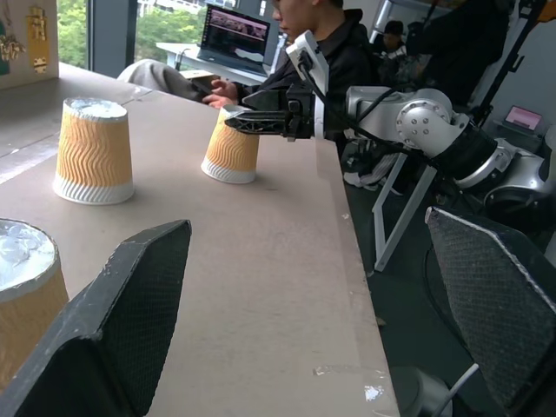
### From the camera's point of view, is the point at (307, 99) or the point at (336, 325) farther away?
point at (307, 99)

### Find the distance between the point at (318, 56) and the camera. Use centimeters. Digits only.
35.6

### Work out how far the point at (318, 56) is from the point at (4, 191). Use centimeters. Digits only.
32.7

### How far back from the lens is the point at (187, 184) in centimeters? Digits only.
40.5

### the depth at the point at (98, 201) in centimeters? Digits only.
32.7

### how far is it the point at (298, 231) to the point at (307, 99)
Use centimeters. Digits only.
14.6

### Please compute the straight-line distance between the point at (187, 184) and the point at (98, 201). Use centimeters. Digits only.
10.4

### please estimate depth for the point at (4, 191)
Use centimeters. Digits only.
30.5

